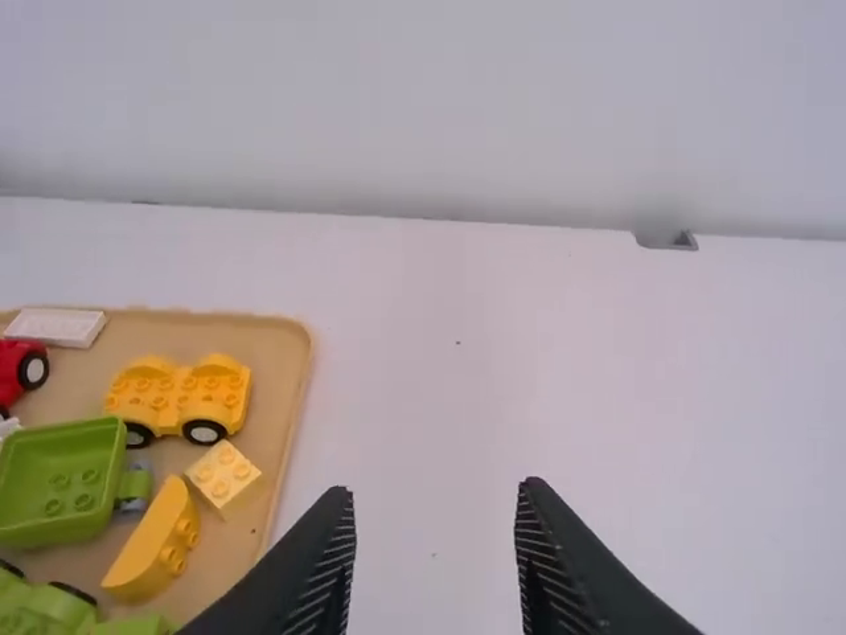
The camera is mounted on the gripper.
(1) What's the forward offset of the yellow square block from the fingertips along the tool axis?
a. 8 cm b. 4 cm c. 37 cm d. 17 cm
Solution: d. 17 cm
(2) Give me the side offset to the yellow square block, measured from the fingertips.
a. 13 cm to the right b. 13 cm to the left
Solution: b. 13 cm to the left
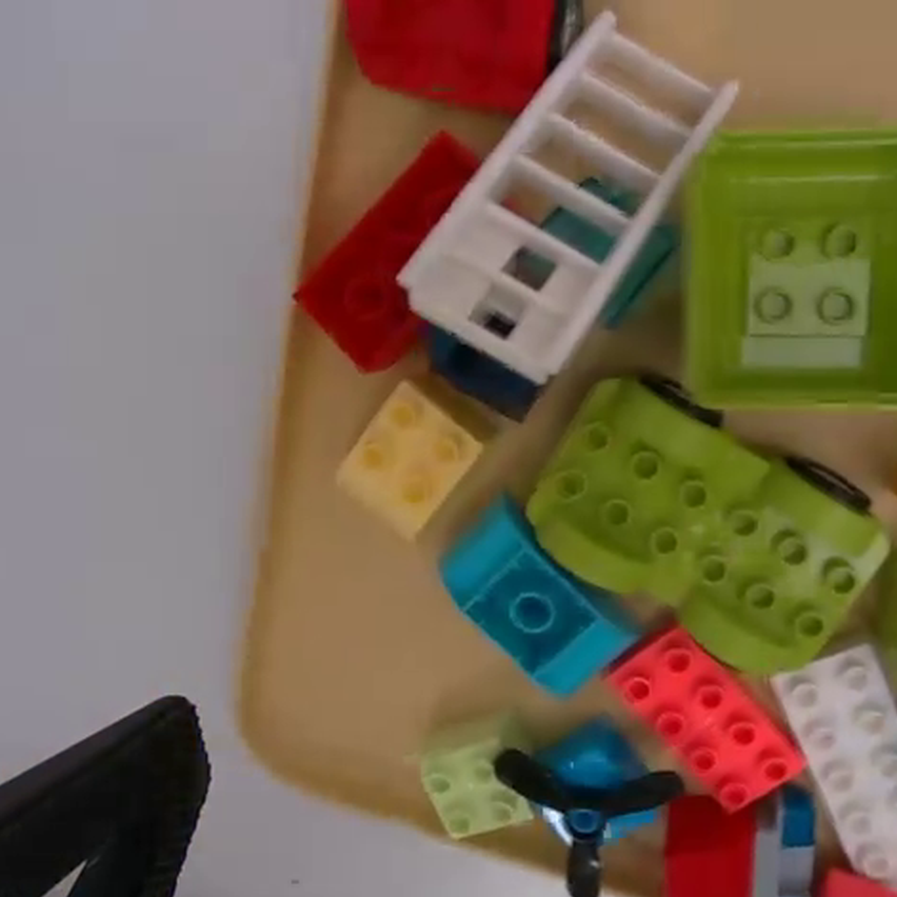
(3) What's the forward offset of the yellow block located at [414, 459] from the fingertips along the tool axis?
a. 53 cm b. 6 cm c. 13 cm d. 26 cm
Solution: c. 13 cm
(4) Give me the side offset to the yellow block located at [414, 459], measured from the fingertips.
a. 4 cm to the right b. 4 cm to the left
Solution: b. 4 cm to the left
